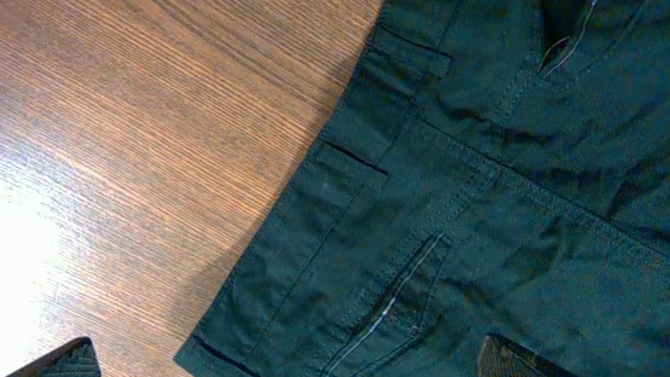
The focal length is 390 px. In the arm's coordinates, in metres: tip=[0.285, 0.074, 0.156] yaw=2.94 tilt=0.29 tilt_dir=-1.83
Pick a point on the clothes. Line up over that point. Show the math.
Clothes: pixel (483, 181)
Spot straight below the gripper: (285, 226)
Gap right in the picture: about 0.133 m
Gap up in the picture: about 0.031 m
Picture right, in the arm's axes = (cos(yaw), sin(yaw)) = (cos(2.94), sin(2.94)) = (-0.980, 0.200)
Picture up, in the arm's axes = (-sin(yaw), cos(yaw)) = (-0.200, -0.980)
Move = gap right * picture right + gap up * picture up = 0.133 * (-0.980, 0.200) + 0.031 * (-0.200, -0.980) = (-0.137, -0.004) m
Goal = tip + move = (0.285, 0.074) + (-0.137, -0.004) = (0.148, 0.070) m
Distance to move = sqrt((-0.137)^2 + (-0.004)^2) = 0.137 m
Lined up already (within 0.02 m)? 0.137 >= 0.02, so no
